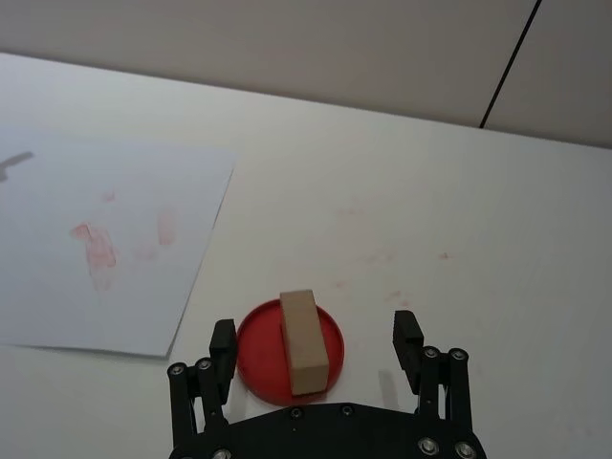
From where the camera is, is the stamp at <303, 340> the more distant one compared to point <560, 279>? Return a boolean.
False
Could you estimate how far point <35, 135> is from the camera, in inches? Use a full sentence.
From the viewpoint of this photo, point <35, 135> is 13.6 in away.
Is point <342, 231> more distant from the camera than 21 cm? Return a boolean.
True
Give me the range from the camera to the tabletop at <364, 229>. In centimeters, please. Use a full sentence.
Relative to the camera, the tabletop at <364, 229> sits at a depth of 31.5 cm.
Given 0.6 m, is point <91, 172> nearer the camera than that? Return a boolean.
True
